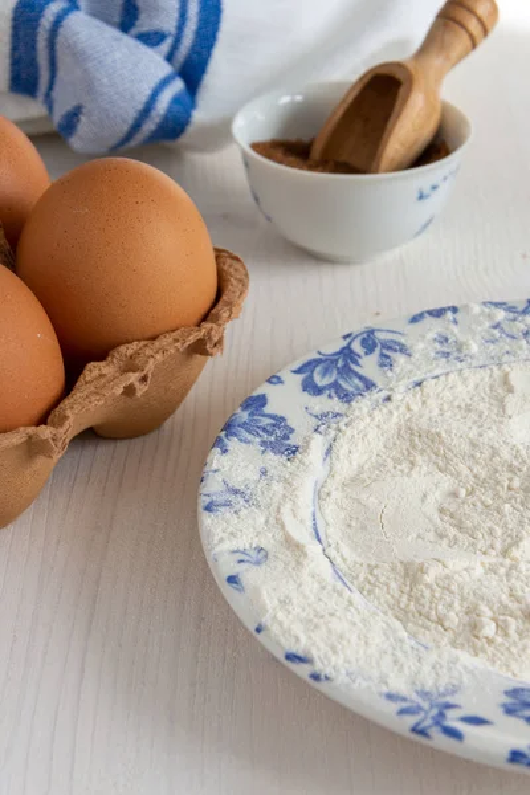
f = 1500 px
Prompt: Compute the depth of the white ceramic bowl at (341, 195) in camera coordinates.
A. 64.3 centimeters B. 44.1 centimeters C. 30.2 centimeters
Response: B. 44.1 centimeters

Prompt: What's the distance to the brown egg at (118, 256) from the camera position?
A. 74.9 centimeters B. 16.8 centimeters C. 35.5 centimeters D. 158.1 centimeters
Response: C. 35.5 centimeters

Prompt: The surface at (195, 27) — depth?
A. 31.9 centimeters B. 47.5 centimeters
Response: B. 47.5 centimeters

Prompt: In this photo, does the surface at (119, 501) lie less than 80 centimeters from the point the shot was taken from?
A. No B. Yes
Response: B. Yes

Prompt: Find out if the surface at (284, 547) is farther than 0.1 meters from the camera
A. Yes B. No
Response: A. Yes

